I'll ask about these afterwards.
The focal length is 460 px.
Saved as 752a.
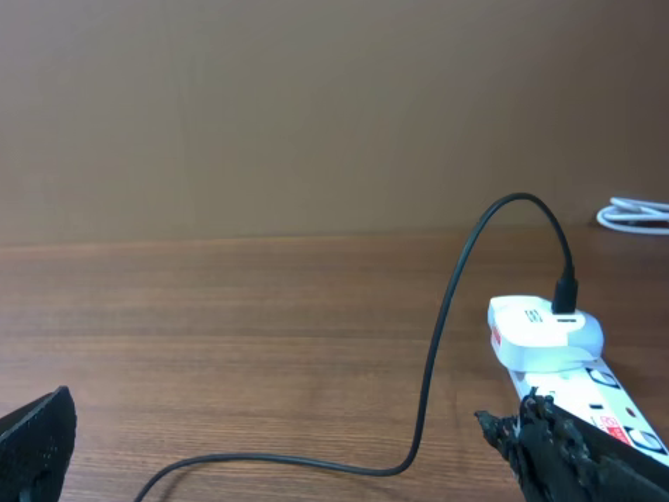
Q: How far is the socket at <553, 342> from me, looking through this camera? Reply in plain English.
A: The z-distance from the camera to the socket at <553, 342> is 32.4 centimetres.
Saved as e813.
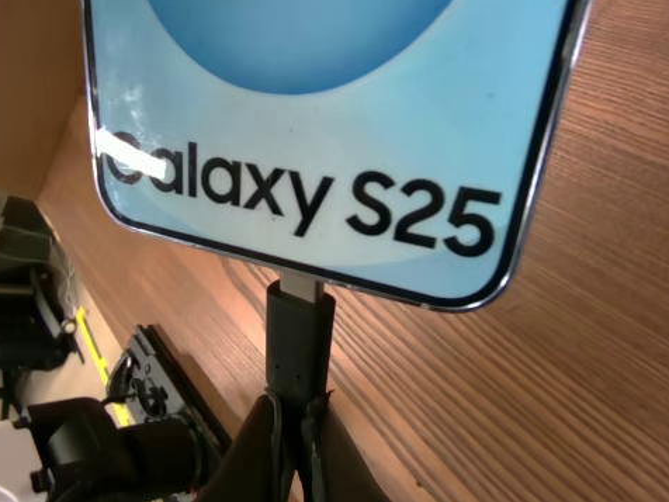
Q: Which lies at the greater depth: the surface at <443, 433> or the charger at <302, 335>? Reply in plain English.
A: Measured from the camera, the farther of the surface at <443, 433> and the charger at <302, 335> is the surface at <443, 433>.
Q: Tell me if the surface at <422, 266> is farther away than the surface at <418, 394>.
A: No.
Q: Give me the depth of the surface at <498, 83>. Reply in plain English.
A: The surface at <498, 83> is at a depth of 5.3 centimetres.
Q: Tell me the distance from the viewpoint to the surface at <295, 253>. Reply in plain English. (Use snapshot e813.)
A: In camera coordinates, the surface at <295, 253> has a depth of 6.8 centimetres.
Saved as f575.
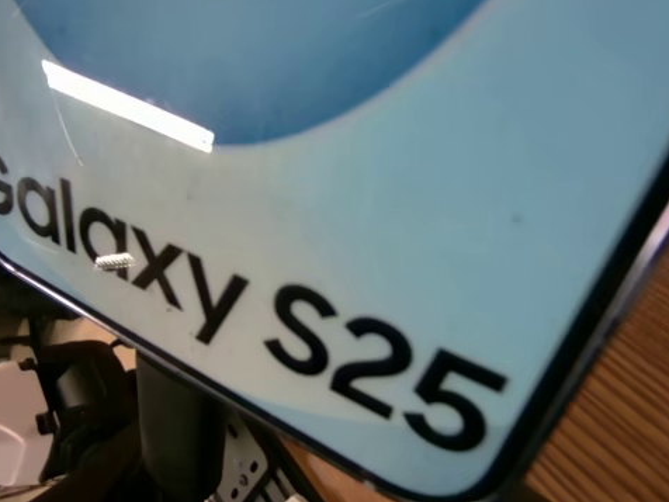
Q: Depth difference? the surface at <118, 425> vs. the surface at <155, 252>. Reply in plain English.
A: With the surface at <155, 252> set to zero depth, the surface at <118, 425> sits at 26.1 centimetres.
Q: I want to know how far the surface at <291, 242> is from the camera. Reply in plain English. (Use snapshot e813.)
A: The image puts the surface at <291, 242> at a depth of 6.8 centimetres.
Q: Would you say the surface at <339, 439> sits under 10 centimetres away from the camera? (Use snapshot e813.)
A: Yes.
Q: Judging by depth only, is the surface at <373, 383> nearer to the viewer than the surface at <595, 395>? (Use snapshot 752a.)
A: No.
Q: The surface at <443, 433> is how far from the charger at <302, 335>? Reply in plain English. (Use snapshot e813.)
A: The Euclidean distance from the charger at <302, 335> to the surface at <443, 433> measures 25.9 centimetres.
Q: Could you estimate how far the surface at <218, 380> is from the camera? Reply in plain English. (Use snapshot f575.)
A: The surface at <218, 380> has a depth from the camera of 4.5 centimetres.
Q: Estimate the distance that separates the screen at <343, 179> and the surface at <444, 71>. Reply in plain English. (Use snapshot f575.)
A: The Euclidean distance from the screen at <343, 179> to the surface at <444, 71> measures 1.0 centimetres.
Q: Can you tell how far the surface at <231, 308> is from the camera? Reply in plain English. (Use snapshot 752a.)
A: The camera's distance to the surface at <231, 308> comes out to 47.3 centimetres.
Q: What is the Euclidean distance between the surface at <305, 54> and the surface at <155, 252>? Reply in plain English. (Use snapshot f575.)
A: The 3D distance between the surface at <305, 54> and the surface at <155, 252> comes to 2.3 centimetres.
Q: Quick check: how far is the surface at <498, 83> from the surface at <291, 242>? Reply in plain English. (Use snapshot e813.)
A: Taking depth into account, the surface at <498, 83> and the surface at <291, 242> are 3.4 centimetres apart.
